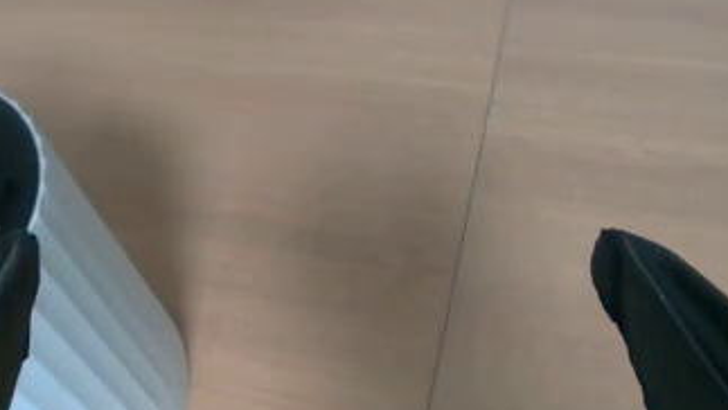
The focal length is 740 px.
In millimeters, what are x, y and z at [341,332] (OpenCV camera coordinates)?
(-14, 75, 427)

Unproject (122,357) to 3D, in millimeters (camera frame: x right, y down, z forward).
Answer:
(-110, 69, 320)

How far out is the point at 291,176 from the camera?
50.0 cm

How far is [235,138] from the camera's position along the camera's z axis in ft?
1.714

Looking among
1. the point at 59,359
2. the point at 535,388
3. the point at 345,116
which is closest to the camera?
the point at 59,359

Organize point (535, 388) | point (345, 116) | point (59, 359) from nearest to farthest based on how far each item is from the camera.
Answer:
1. point (59, 359)
2. point (535, 388)
3. point (345, 116)

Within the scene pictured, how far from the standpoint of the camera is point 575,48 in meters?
0.554

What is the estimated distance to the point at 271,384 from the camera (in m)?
0.409

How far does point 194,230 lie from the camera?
0.477 meters

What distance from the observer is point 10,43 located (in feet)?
2.007

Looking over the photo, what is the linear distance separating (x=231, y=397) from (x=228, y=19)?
0.328 metres

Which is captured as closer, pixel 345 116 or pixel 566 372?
pixel 566 372

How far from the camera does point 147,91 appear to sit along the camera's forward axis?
56.0 centimetres

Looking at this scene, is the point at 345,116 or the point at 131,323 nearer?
the point at 131,323

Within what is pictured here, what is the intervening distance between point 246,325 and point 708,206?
28.3 cm

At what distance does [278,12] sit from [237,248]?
0.742 ft

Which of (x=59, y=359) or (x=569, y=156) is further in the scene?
(x=569, y=156)

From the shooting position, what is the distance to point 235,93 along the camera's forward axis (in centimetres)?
55.0

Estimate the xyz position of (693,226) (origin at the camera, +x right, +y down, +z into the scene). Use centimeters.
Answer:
(18.9, 1.4, 45.6)

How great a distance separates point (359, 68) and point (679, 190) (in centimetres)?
23.0

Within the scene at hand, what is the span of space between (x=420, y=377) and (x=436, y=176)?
14.2cm

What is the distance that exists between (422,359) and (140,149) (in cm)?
25.6

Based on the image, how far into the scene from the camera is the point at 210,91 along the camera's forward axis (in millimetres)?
553
